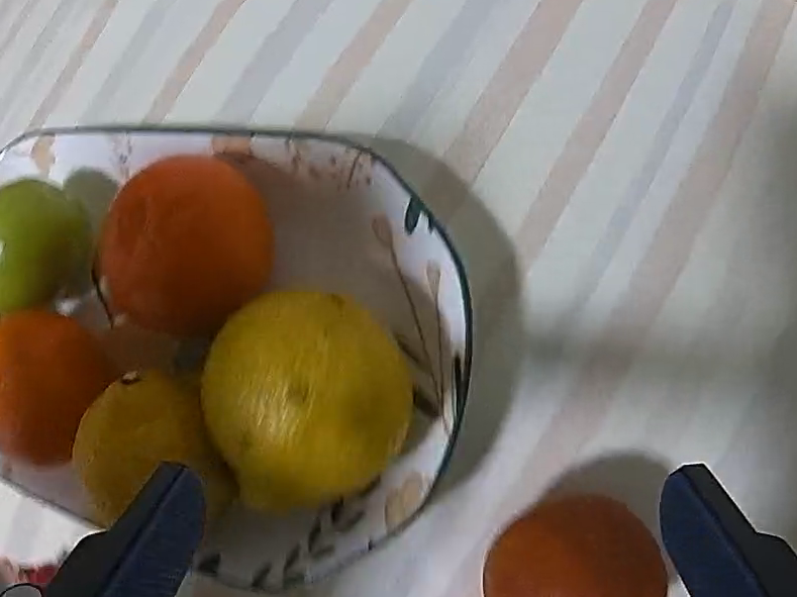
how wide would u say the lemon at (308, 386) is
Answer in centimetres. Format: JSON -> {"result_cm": 6}
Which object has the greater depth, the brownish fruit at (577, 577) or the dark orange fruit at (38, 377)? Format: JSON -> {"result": "dark orange fruit"}
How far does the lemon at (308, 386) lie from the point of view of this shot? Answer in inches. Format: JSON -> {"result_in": 6}
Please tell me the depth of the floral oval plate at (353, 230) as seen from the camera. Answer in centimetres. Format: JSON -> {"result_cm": 22}
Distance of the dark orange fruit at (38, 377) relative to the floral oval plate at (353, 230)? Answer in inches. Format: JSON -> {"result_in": 5}
